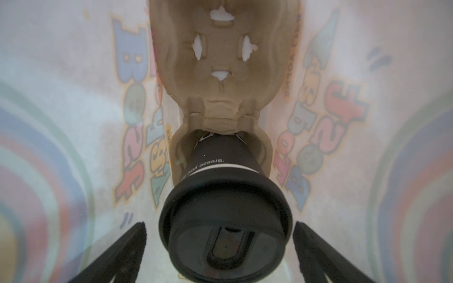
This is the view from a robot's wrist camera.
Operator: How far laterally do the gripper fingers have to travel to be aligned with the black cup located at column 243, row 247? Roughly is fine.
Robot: Right: 1 cm
